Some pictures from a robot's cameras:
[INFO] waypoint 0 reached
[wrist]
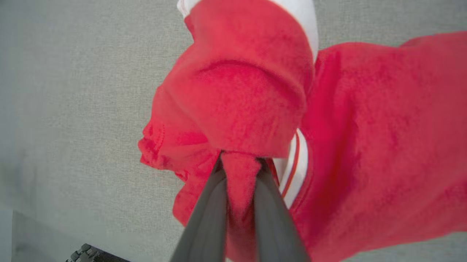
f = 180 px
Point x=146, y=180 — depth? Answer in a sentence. It's roughly 19.2 cm from the lens.
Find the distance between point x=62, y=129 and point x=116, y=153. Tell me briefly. 10.1 cm
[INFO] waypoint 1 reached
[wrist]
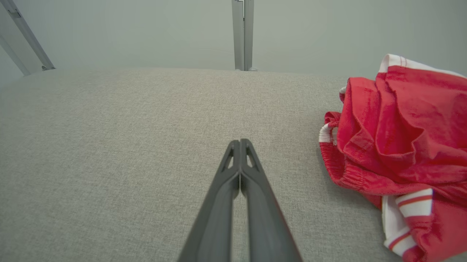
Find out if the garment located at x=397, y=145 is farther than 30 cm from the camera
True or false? false
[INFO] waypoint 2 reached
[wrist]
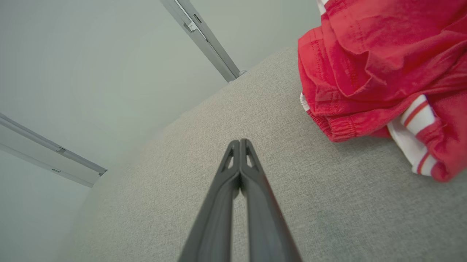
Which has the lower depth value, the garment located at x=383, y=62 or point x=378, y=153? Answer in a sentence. The garment located at x=383, y=62 is closer to the camera.
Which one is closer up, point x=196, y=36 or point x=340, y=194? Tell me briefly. Point x=340, y=194, by the look of it.
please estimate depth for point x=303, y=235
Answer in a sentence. The depth is 14.8 cm.
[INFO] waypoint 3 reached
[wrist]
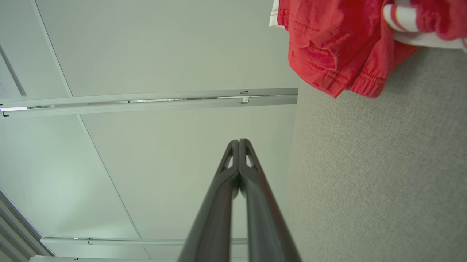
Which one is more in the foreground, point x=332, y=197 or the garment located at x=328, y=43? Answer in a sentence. It looks like the garment located at x=328, y=43 is nearer.
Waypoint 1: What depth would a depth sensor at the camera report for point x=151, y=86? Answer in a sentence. The depth is 34.3 cm.
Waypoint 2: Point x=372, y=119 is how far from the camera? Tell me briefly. 13.5 cm from the camera.
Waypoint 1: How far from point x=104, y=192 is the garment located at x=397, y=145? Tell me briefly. roughly 26.7 cm
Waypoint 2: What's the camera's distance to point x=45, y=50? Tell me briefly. Depth: 57.8 cm.
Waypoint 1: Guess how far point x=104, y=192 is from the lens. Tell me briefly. Maybe 18.1 cm.
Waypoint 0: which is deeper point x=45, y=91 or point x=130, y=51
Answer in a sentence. That would be point x=45, y=91.
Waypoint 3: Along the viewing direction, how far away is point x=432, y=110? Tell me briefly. Looks like 11.0 cm.
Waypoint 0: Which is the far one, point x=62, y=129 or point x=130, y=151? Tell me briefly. Farther: point x=62, y=129
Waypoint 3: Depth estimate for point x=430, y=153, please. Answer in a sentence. It's roughly 11.4 cm from the lens.
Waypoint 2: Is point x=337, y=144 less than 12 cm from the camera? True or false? false
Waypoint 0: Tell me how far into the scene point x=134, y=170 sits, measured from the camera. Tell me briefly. Somewhere near 19.7 cm.
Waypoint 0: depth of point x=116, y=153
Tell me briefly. Close to 20.4 cm.
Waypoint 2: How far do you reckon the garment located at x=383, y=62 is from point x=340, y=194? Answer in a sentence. I'd say 10.4 cm.
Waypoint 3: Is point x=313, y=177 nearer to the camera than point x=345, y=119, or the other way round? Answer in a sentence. Point x=345, y=119 sits closer.
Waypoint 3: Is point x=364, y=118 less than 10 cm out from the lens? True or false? false
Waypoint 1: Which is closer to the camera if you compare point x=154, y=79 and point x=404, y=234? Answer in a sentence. Pretty sure it's point x=404, y=234.
